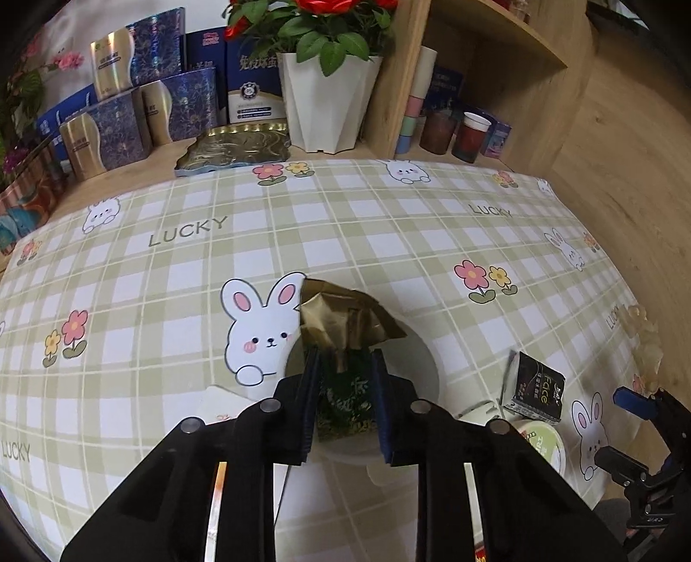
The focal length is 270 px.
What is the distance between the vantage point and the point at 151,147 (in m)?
0.413

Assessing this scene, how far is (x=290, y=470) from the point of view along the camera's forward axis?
5.26 inches

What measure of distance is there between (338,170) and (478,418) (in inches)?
13.26

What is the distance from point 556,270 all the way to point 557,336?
129 millimetres

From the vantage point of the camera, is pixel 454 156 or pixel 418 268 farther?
pixel 454 156

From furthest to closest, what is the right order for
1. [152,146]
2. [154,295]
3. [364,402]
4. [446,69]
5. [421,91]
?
[446,69] > [152,146] > [421,91] > [154,295] > [364,402]

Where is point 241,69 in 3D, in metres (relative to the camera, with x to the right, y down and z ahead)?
(-0.227, -0.481, 0.408)

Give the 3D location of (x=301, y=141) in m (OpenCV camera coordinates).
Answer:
(-0.076, -0.265, 0.426)

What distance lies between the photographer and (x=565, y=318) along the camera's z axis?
0.791 ft

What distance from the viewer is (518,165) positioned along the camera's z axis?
21.62 inches

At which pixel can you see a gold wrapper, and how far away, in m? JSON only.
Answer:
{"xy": [341, 318], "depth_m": 0.119}

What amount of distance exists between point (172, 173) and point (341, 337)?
0.445 m

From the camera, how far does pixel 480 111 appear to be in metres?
0.542

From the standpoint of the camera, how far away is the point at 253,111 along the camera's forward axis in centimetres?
50.5

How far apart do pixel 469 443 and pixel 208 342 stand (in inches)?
7.05

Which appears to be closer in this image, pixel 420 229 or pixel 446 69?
pixel 420 229

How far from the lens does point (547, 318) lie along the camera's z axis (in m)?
0.236

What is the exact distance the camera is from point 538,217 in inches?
15.02
